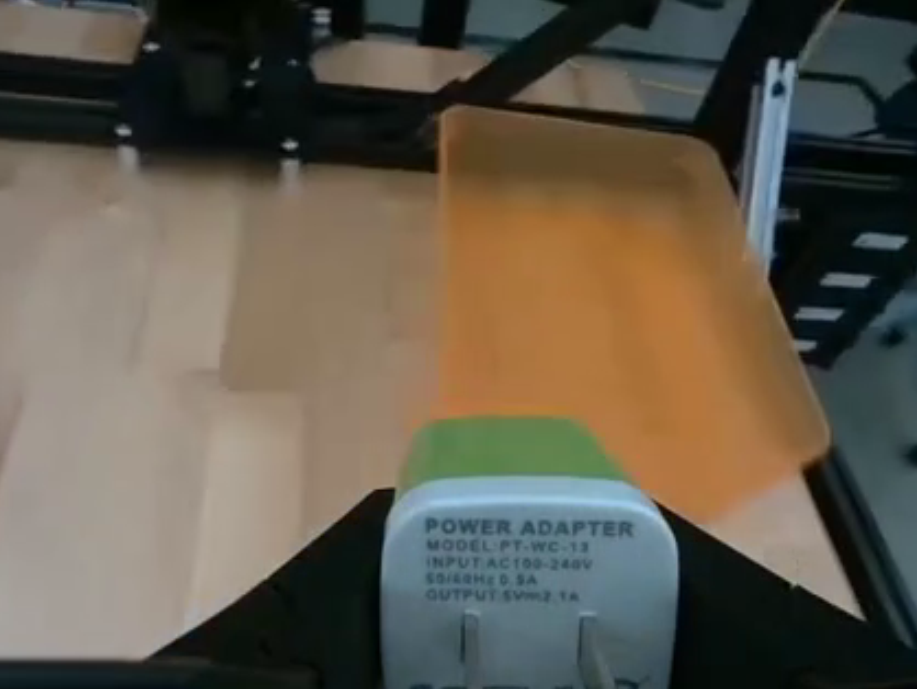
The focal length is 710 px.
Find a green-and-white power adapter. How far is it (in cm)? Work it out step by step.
Position in the image: (529, 554)
Edge pixels: (382, 589), (676, 594)
Size in the image = sqrt((676 - 382)**2 + (594 - 589)**2) = 294 px
Actual size ~ 3.2 cm
Depth = focal length * actual size / size in the image = 710 * 3.2 / 294 = 7.7 cm
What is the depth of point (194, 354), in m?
0.39
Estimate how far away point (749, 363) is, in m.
0.39
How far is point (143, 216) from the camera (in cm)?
45.1
